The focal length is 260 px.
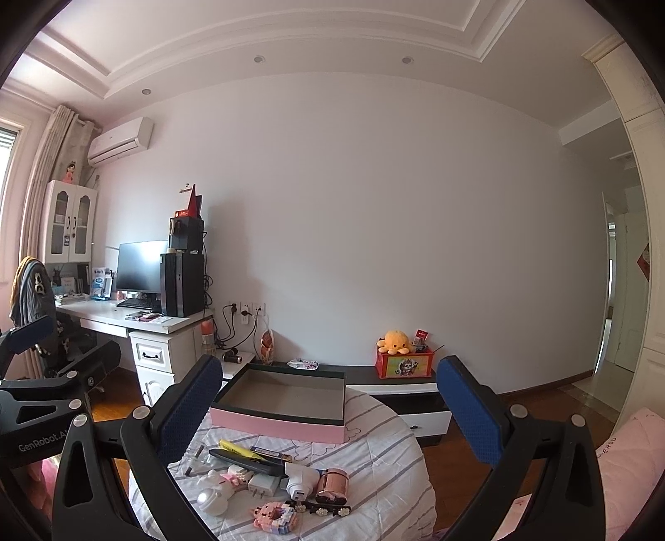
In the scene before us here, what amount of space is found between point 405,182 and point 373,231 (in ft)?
1.359

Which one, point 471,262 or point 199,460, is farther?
point 471,262

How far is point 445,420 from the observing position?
124.0cm

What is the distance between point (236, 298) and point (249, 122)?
128.6 cm

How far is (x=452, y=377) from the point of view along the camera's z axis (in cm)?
9.4

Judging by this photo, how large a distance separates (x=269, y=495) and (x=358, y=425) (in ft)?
0.874

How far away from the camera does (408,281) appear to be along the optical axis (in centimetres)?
159.2

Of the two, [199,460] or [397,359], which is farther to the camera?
[397,359]

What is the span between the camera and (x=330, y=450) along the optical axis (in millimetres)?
410

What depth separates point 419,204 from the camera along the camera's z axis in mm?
1563

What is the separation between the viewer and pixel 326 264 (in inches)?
62.90

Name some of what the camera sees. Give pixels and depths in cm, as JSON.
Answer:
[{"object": "pink cylinder", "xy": [331, 484], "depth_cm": 28.4}]

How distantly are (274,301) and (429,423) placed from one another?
1.212 meters

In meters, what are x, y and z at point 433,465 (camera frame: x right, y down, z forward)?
(0.585, 0.998, 1.073)

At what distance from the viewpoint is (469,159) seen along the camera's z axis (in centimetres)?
153.2

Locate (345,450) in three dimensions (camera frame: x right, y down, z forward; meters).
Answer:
(0.034, 0.311, 0.413)

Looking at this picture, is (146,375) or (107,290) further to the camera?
(107,290)

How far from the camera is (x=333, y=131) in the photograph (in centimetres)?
154.7
